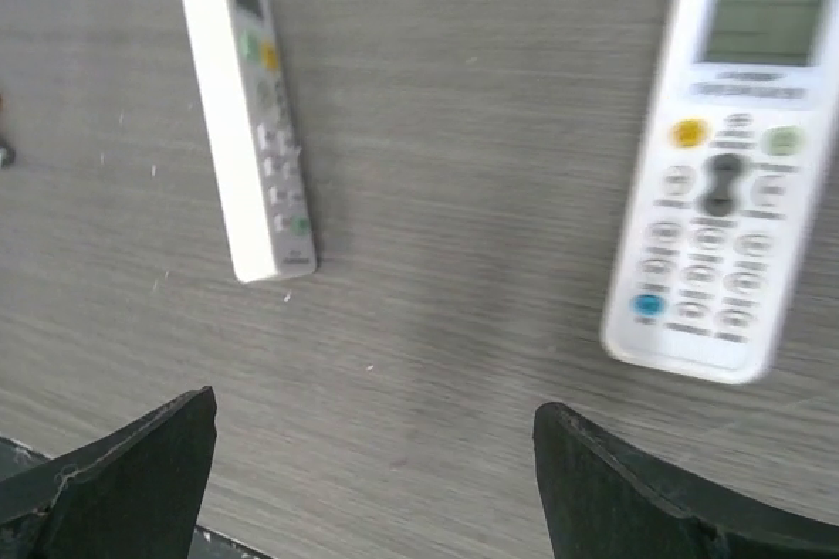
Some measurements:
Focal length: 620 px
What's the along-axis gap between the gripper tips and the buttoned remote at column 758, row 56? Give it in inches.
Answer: Approx. 3.5 inches
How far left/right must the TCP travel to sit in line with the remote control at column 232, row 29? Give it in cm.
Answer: Left: 5.4 centimeters
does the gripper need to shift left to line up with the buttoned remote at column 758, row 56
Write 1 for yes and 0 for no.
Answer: 0
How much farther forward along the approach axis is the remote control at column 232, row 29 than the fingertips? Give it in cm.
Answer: Approx. 15.2 centimeters
